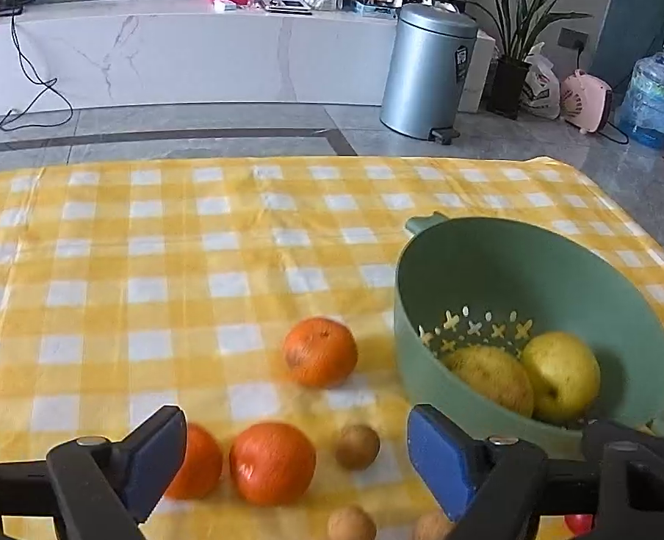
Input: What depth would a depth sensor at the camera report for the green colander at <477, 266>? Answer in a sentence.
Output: The camera is separated from the green colander at <477, 266> by 40.6 centimeters.
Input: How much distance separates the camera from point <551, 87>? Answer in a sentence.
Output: The camera's distance to point <551, 87> comes out to 201.3 centimeters.
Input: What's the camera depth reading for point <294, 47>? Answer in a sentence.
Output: The range from the camera to point <294, 47> is 163.1 centimeters.
